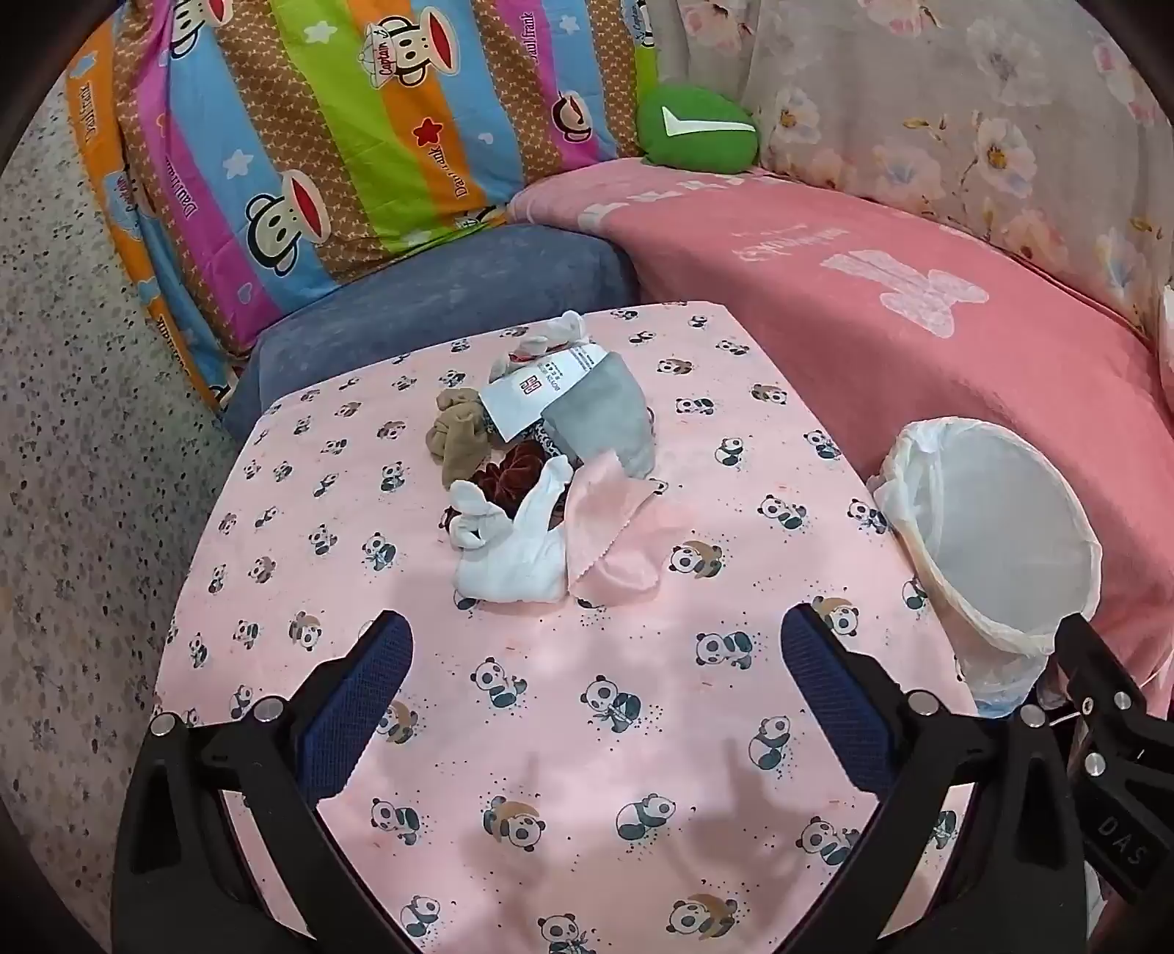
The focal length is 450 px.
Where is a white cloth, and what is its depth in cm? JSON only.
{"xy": [513, 551], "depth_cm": 28.0}
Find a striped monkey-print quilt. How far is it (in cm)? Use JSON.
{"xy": [329, 146], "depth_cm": 58.5}
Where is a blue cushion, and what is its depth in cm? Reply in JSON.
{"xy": [441, 294], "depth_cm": 69.5}
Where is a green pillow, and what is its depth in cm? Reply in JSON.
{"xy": [698, 128], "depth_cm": 93.4}
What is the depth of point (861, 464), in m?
0.505
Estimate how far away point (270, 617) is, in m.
0.290
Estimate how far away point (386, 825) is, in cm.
18.4
